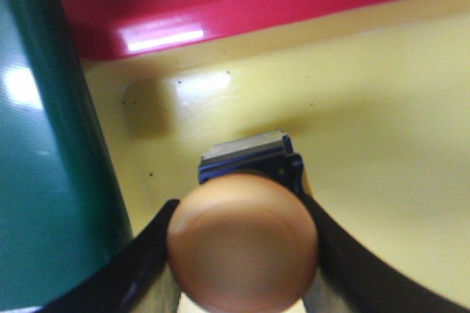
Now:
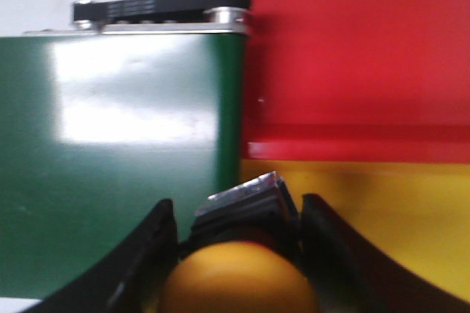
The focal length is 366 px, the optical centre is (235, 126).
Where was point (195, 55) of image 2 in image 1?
out of view
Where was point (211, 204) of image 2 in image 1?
moved
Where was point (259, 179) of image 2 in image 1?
moved
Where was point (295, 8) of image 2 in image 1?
out of view
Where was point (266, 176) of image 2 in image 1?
moved
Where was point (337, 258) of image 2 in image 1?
on the gripper
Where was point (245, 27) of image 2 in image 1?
out of view
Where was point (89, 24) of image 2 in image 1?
out of view
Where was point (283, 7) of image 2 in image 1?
out of view
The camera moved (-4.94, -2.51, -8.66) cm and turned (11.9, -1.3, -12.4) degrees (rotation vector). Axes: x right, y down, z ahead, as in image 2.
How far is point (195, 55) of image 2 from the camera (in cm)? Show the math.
Same point in image 1: out of view, so can't triangulate
Depth ≈ 20.1 cm
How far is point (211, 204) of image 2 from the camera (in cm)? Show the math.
Same point in image 1: it moved, so can't triangulate
Depth ≈ 13.0 cm
